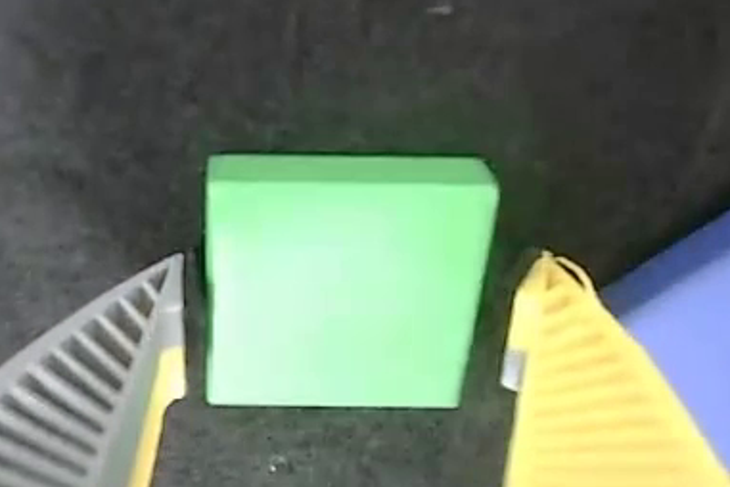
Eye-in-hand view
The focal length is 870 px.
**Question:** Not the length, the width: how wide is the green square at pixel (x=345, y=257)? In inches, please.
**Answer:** Around 1.5 inches across.

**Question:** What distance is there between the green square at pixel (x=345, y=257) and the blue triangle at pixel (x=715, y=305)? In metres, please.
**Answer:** roughly 0.051 metres

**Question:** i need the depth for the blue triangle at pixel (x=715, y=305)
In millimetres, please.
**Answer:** Its depth is about 119 millimetres.

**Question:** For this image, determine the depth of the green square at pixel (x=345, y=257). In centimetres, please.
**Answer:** It's about 11.9 centimetres away.

